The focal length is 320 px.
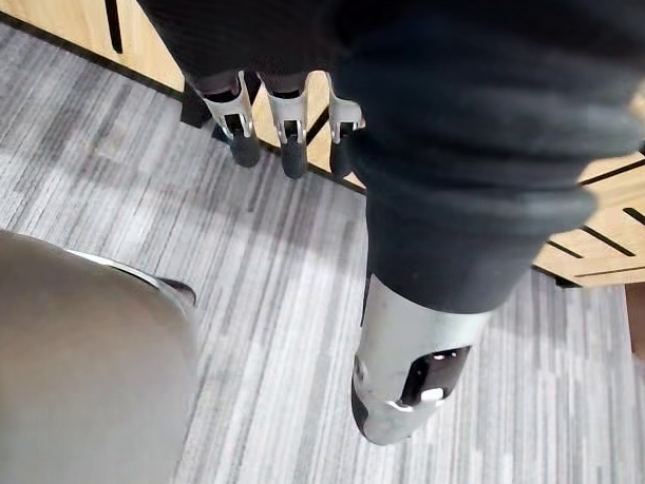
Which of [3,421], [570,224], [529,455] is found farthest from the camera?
[529,455]

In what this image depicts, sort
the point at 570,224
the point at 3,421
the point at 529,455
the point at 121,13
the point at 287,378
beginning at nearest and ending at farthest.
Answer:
the point at 570,224
the point at 3,421
the point at 121,13
the point at 287,378
the point at 529,455

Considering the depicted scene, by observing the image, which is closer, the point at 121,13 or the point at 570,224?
the point at 570,224

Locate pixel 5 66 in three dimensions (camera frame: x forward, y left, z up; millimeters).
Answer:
(566, 556, 307)

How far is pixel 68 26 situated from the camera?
0.52 meters

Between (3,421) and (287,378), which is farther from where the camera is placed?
(287,378)

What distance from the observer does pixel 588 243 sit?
792 millimetres

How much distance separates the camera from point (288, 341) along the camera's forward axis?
65.0 centimetres

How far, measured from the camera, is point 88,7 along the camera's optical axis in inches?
18.50

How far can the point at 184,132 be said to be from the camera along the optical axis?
26.15 inches

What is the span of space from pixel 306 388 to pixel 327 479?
0.18 metres

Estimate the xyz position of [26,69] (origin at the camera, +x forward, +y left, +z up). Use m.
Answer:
(0.579, 0.527, 0.308)

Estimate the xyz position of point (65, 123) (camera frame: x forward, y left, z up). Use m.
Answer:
(0.586, 0.461, 0.212)

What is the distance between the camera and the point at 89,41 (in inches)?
21.02

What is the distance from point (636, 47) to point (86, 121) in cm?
75.7

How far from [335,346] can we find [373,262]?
0.65 meters

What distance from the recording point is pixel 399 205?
2.51 inches

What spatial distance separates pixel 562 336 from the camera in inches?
39.51

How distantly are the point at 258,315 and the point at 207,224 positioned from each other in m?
0.21

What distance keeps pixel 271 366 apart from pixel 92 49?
64.2cm

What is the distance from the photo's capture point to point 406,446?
0.71m

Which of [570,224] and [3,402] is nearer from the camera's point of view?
[570,224]

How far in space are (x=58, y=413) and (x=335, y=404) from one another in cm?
62.4
